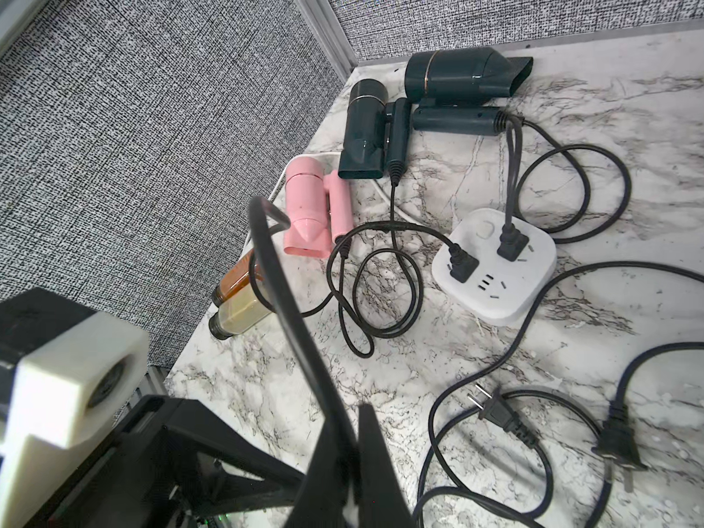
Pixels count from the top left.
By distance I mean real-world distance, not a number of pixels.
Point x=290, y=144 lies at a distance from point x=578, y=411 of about 65.8 cm.
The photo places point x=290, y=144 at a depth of 67.7 cm.
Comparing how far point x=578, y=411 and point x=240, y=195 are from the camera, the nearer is point x=578, y=411.
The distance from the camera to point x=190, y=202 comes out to 56.4 cm.
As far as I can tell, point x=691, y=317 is 23.3 cm from the camera.
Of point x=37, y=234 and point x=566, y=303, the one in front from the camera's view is point x=566, y=303.
